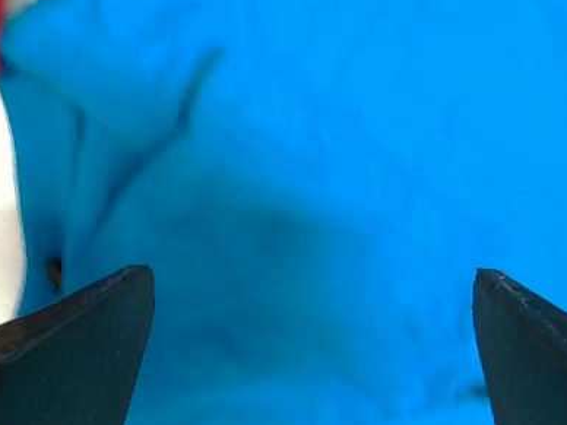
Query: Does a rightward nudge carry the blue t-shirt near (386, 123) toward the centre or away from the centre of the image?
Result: away from the centre
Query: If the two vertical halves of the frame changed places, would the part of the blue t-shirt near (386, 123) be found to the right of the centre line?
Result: no
